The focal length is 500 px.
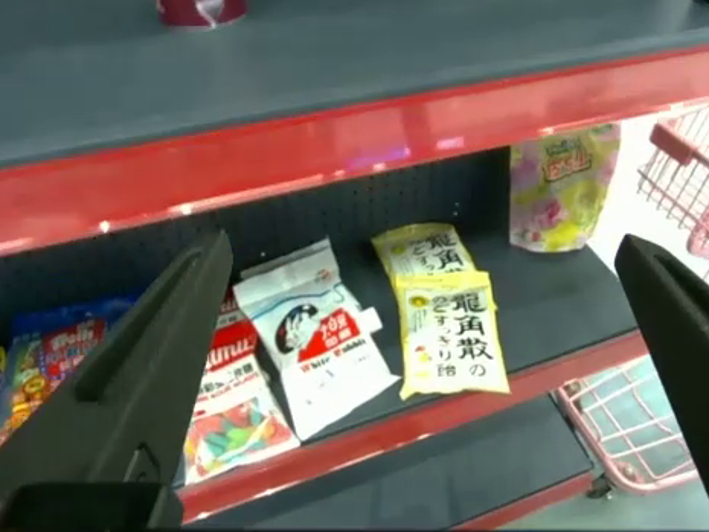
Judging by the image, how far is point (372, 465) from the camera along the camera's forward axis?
3.094ft

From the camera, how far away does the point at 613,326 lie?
0.667m

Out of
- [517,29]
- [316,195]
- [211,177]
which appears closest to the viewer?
[211,177]

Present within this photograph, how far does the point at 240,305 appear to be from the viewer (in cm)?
65.8

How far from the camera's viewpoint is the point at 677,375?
0.319ft

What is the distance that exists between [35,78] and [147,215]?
0.439ft

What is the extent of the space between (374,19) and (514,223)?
1.534 ft

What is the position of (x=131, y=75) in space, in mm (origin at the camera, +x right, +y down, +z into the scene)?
(-138, -119, 323)

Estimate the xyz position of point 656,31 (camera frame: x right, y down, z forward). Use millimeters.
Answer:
(209, -162, 330)

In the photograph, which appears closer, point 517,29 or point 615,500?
point 517,29

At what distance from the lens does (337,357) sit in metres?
0.613

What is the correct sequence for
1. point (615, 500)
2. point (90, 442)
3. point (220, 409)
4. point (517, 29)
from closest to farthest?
point (90, 442) < point (517, 29) < point (220, 409) < point (615, 500)

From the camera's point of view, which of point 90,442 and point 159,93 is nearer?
point 90,442

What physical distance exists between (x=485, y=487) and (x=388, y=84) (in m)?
0.843

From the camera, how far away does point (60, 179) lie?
0.265 m

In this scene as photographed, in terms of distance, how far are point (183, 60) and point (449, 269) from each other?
481 millimetres

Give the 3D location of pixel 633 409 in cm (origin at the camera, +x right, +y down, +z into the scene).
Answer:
(64.5, 33.1, 110.0)

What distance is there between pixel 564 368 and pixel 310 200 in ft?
1.361

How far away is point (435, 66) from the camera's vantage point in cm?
30.1

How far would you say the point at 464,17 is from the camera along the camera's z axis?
36.3 centimetres

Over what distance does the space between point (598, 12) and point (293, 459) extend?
52.6 cm

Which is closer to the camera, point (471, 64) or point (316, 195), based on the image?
point (471, 64)

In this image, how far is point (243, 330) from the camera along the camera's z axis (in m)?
0.635
